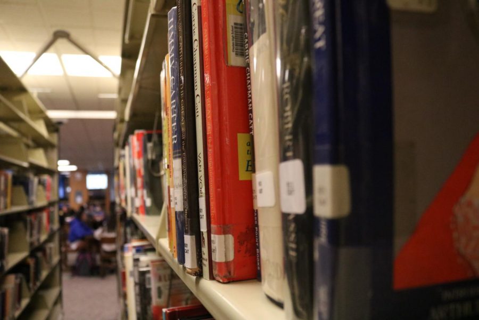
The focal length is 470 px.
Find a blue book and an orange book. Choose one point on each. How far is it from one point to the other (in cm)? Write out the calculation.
Blue book: at (176, 130), depth: about 50.5 cm
Orange book: at (170, 161), depth: about 56.2 cm
Gap in the image plane: about 3.7 cm
Depth gap = 56.2 - 50.5 = 5.7 cm
Total distance = sqrt(gap in the image plane^2 + depth gap^2) = sqrt(3.7^2 + 5.7^2) = 6.8 cm
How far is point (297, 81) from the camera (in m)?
0.39
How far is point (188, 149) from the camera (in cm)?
48.7
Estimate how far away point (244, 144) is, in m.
0.47
